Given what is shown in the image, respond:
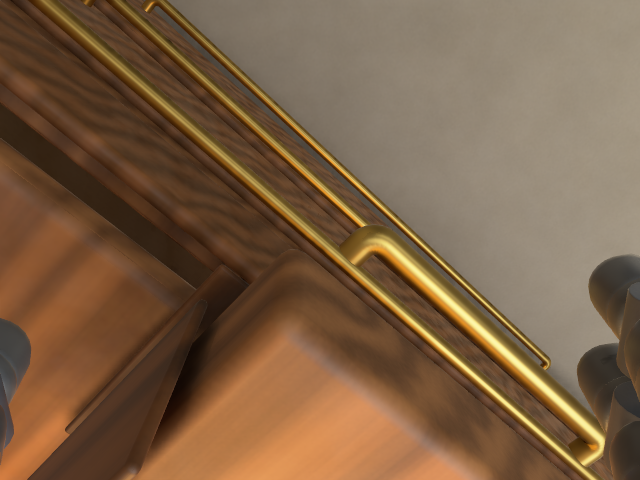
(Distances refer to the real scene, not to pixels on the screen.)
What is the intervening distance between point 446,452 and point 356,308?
77mm

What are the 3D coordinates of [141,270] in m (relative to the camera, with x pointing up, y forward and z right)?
(-0.020, 0.348, -0.119)

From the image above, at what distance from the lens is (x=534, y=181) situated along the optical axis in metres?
1.12

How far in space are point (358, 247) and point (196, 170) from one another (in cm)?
28.4

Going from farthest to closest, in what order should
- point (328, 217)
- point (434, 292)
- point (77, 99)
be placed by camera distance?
1. point (328, 217)
2. point (77, 99)
3. point (434, 292)

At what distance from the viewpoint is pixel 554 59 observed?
3.388 ft

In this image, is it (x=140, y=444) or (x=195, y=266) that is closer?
(x=140, y=444)

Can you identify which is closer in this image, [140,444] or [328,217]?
[140,444]

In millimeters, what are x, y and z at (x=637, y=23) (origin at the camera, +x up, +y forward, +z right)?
(417, 1009, 612)

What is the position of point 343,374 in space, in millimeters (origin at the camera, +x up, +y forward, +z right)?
(-54, 212, 10)

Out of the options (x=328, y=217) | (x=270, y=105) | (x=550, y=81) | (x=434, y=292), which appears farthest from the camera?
(x=550, y=81)

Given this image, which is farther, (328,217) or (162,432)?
(328,217)

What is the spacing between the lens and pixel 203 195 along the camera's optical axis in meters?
0.47

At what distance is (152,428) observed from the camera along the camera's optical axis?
193 millimetres

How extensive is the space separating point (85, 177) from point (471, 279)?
88.6 cm

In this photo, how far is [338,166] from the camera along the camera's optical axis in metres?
0.87

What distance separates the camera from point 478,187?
3.704ft

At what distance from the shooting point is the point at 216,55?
31.69 inches

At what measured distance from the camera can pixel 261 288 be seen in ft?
0.82

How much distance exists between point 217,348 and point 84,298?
15.8 cm

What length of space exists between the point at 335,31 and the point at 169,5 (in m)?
0.35

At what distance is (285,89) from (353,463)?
921mm

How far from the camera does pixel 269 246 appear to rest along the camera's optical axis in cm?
50.1
